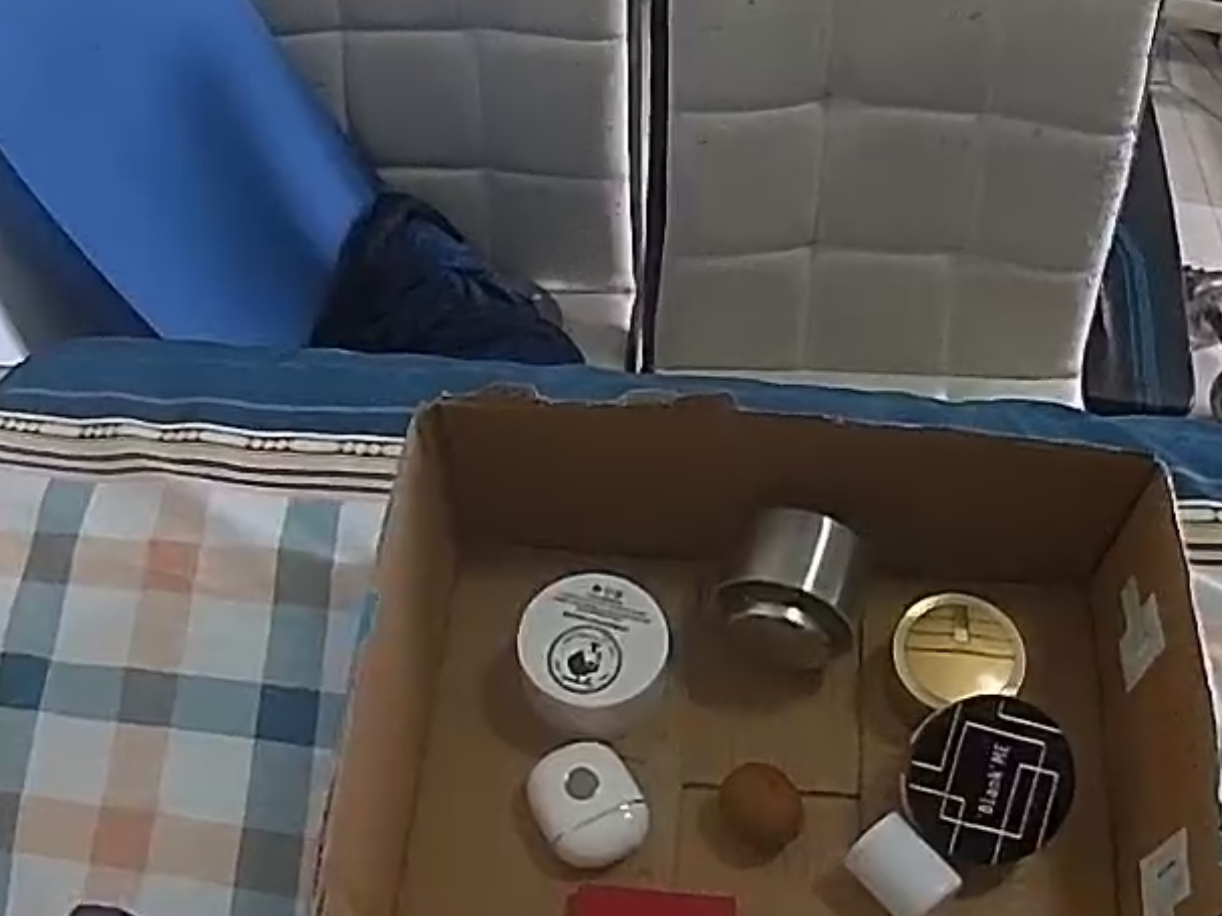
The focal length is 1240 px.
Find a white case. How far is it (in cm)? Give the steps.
Position in the image: (588, 802)
Edge pixels: (556, 750), (617, 863)
Size in pixels = sqrt((617 - 556)^2 + (863 - 750)^2) = 128 px
Physical size: about 5.6 cm
Distance from the camera = focal length * physical size / size in pixels = 1240 * 5.6 / 128 = 54.2 cm
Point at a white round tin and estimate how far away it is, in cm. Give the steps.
Position in the image: (594, 651)
Edge pixels: (593, 572), (593, 737)
Size in pixels = 737 - 572 = 165 px
Physical size: about 7.5 cm
Distance from the camera = focal length * physical size / size in pixels = 1240 * 7.5 / 165 = 56.4 cm
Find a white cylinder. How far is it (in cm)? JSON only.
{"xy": [900, 868], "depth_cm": 49.9}
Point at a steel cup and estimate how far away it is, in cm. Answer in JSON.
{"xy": [790, 566], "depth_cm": 54.4}
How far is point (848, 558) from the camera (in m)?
0.555
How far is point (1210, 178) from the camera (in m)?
1.963
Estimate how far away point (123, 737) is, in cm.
54.9
